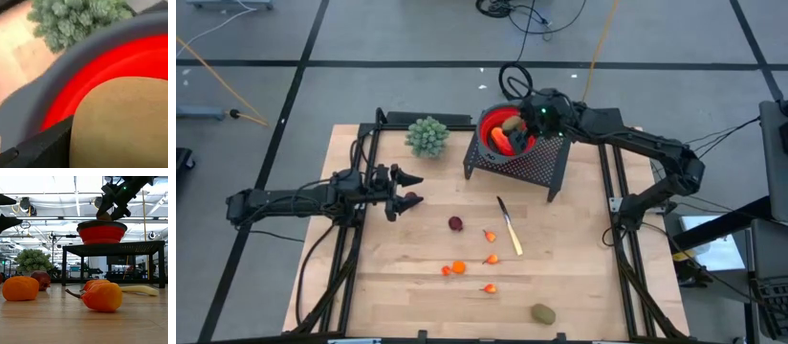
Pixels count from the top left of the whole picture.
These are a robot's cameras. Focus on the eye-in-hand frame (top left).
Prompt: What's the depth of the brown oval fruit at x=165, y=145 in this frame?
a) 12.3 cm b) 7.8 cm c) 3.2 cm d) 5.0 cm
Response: b)

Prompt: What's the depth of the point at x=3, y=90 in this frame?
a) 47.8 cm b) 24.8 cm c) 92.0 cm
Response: a)

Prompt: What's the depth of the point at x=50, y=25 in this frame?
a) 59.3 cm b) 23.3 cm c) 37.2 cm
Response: c)

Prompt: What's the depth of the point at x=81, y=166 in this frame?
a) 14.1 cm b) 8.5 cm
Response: b)

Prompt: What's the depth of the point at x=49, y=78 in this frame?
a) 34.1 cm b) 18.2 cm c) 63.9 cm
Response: b)

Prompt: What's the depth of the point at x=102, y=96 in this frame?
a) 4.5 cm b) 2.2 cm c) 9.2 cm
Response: c)

